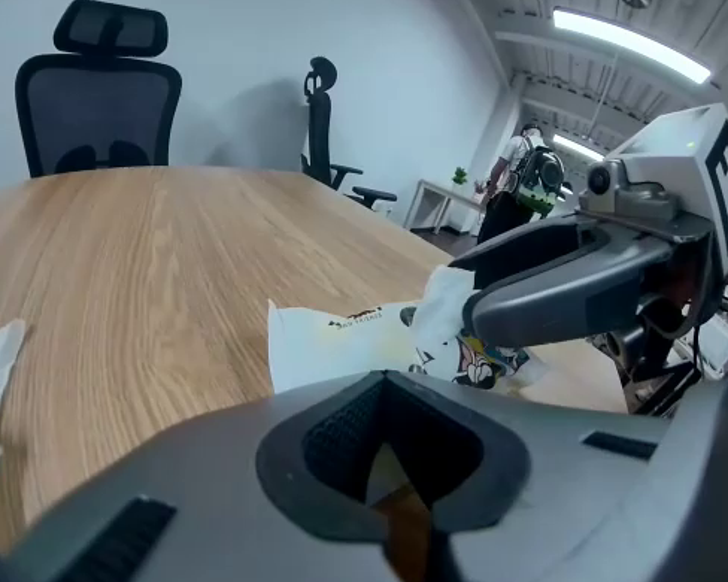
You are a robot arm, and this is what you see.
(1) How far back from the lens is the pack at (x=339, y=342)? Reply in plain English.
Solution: The pack at (x=339, y=342) sits about 0.12 metres away.
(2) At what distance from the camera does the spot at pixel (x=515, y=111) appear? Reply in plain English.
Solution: 2.44 metres from the camera.
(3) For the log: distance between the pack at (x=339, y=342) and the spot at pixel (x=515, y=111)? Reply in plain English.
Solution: Around 4.38 metres.
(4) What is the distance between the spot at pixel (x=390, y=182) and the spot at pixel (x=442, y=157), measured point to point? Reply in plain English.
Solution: About 0.95 metres apart.
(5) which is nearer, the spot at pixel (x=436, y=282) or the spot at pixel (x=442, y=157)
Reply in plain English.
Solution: The spot at pixel (x=436, y=282) sits closer.
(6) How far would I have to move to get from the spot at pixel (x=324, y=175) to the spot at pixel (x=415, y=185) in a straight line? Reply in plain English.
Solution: ~1.63 metres
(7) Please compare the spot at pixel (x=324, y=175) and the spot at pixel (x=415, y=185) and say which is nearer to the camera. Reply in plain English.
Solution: I'd say the spot at pixel (x=324, y=175).
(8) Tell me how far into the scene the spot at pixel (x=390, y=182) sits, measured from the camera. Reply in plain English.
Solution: 2.03 metres or so.
